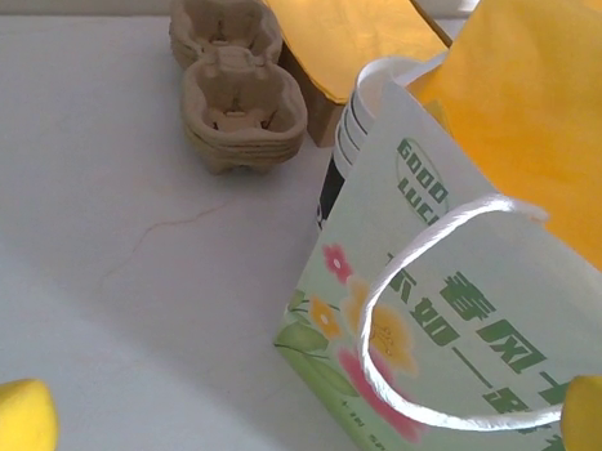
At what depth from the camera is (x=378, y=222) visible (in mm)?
219

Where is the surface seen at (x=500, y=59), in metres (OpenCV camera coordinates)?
(0.079, -0.066, 0.199)

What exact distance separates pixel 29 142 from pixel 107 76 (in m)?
0.113

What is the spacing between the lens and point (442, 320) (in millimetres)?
215

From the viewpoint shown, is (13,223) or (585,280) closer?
(585,280)

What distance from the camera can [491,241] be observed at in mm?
174

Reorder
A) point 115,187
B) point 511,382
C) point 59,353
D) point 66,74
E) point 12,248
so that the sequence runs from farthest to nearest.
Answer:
point 66,74 → point 115,187 → point 12,248 → point 59,353 → point 511,382

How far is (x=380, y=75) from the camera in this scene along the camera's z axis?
35.5cm

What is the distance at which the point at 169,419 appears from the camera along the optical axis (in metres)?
0.340

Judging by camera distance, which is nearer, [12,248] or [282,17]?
[12,248]

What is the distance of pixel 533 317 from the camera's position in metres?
0.176

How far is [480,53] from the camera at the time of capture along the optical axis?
0.203 m

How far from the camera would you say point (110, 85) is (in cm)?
50.3

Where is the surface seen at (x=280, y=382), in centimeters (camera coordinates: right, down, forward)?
(-1.5, 11.5, 37.3)

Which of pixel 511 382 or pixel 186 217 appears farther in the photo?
pixel 186 217

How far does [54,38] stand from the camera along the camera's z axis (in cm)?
52.4

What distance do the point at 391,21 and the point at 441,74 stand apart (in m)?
0.426

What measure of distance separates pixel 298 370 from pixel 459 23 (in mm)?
623

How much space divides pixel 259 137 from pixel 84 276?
0.174m

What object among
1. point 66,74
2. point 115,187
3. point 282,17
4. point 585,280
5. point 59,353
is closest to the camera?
point 585,280

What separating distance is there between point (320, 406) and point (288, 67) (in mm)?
342

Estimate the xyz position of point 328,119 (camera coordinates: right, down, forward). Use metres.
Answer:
(0.027, -0.107, 0.507)

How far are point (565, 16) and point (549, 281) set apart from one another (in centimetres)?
9.6
